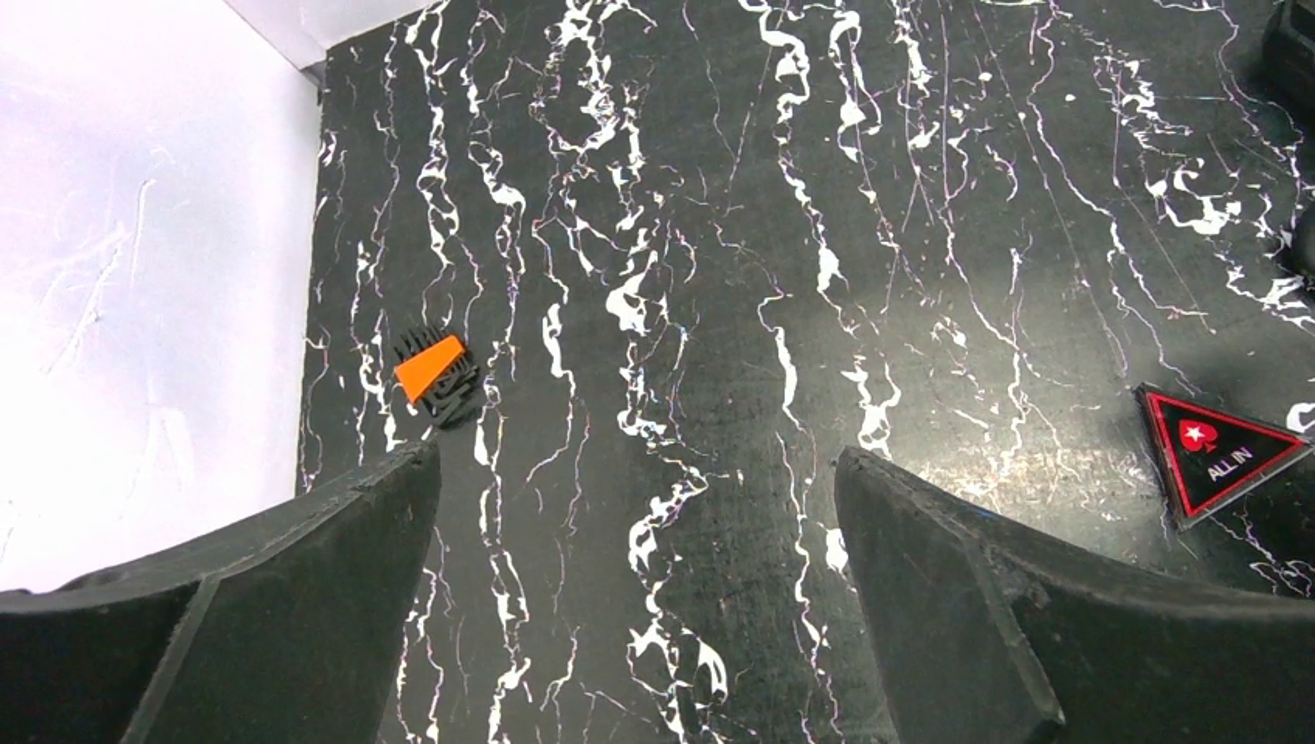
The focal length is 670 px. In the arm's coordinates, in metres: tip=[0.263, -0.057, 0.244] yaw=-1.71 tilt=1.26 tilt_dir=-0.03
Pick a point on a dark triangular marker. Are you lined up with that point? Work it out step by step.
Dark triangular marker: pixel (1221, 450)
Going straight down, the gripper lands at: (770, 560)
Offset right in the picture ≈ 0.208 m
Offset up in the picture ≈ 0.041 m
Picture right, in the arm's axes = (cos(yaw), sin(yaw)) = (cos(-1.71), sin(-1.71)) = (-0.139, -0.990)
Picture up, in the arm's axes = (-sin(yaw), cos(yaw)) = (0.990, -0.139)
Move = offset right · picture right + offset up · picture up = 0.208 · (-0.139, -0.990) + 0.041 · (0.990, -0.139) = (0.012, -0.212) m
Target = tip + move = (0.263, -0.057) + (0.012, -0.212) = (0.275, -0.269) m
Distance to move = √(0.012² + (-0.212)²) = 0.212 m
Lined up (within 0.02 m)? 0.212 ≥ 0.02, so no
